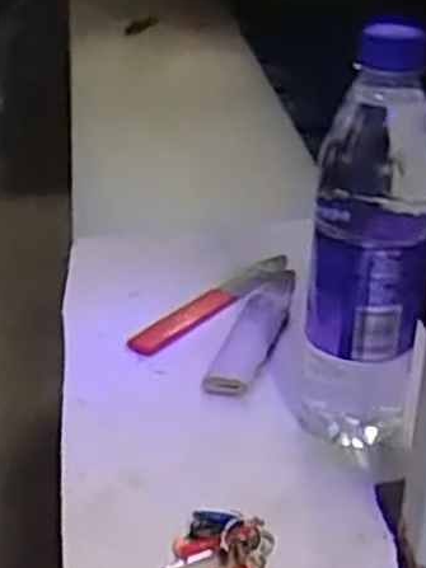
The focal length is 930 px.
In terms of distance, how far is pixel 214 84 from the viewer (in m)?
1.166

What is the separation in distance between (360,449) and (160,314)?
0.186 metres

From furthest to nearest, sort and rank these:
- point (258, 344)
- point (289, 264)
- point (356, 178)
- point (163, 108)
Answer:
1. point (163, 108)
2. point (289, 264)
3. point (258, 344)
4. point (356, 178)

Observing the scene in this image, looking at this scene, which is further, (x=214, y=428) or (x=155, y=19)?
(x=155, y=19)

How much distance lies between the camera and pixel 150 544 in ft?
1.543

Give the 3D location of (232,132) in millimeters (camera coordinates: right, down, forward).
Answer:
(22, -171, 1084)

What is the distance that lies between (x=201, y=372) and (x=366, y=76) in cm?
21.9

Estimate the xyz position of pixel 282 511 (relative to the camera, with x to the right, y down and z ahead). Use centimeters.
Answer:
(3.7, 12.2, 48.9)

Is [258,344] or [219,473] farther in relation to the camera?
[258,344]

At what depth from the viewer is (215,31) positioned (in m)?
1.304

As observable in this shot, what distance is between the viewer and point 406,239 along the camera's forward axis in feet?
1.533

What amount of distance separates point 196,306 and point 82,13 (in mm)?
936

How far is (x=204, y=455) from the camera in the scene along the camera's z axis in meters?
0.528

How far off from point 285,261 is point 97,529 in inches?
12.01

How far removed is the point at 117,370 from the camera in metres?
0.602

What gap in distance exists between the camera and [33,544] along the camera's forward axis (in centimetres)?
146.2

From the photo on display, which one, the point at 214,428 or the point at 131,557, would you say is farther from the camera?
the point at 214,428

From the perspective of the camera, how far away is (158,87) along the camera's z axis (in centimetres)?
125.8

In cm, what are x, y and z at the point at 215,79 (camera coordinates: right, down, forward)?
(0.4, -24.8, 117.1)

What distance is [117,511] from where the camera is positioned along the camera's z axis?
496 mm

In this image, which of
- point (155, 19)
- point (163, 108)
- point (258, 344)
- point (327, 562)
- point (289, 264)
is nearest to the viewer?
point (327, 562)

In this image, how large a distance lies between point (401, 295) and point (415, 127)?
84 millimetres

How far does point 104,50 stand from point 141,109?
179 mm
